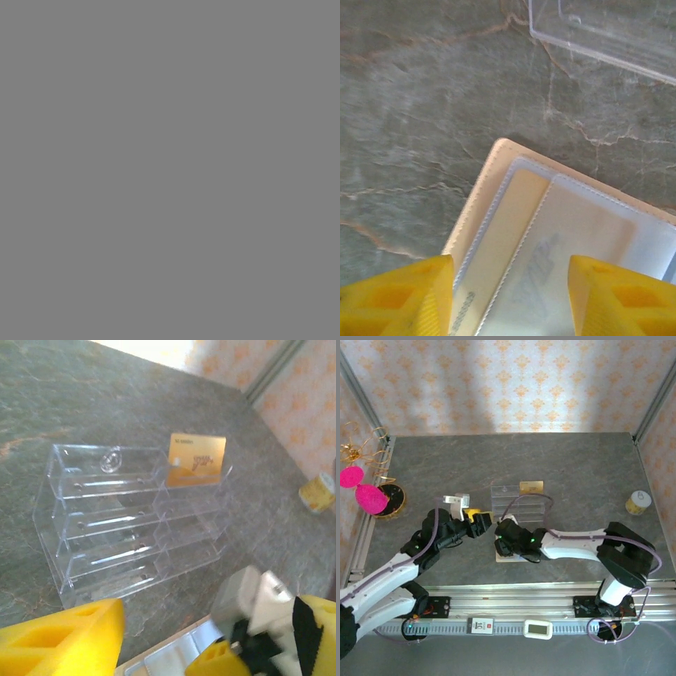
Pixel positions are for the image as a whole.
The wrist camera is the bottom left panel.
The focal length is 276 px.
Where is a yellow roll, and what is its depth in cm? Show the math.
Location: (317, 492)
Edges: (311, 480), (329, 507)
Size in the image = √((329 − 311)² + (507 − 480)²) = 32 px
Real size ≈ 7.1 cm
Distance = focal length × real size / size in the image = 276 × 7.1 / 32 = 61.2 cm
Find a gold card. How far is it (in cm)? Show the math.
Location: (197, 460)
Edges: (194, 484), (198, 434)
Size in the image = √((198 − 194)² + (484 − 434)²) = 50 px
Real size ≈ 5.7 cm
Distance = focal length × real size / size in the image = 276 × 5.7 / 50 = 31.5 cm
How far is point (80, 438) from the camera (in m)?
0.35
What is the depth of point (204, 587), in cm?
32.7
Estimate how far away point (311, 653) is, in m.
0.08
